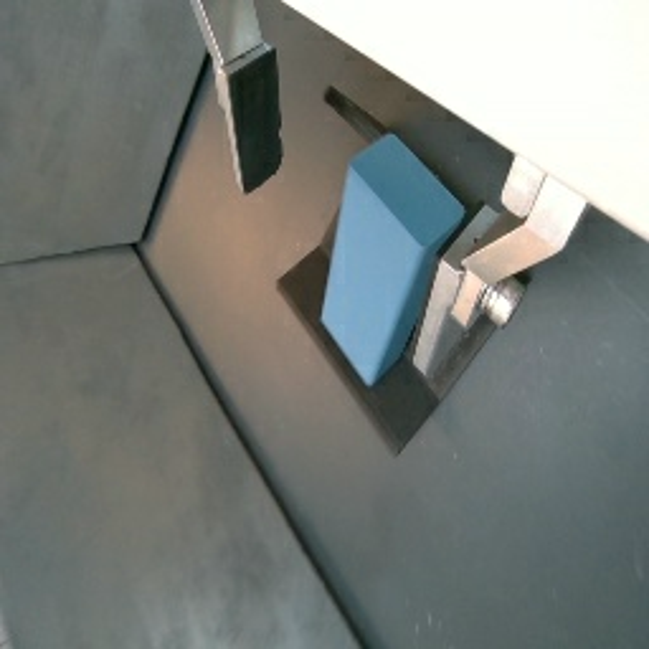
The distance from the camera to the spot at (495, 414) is 242 millimetres.
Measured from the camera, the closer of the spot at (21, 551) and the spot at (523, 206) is the spot at (523, 206).
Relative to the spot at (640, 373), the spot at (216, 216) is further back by 152 millimetres.
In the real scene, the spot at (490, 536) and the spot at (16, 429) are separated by 393 millimetres, point to point.
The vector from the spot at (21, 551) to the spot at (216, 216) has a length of 260 millimetres.
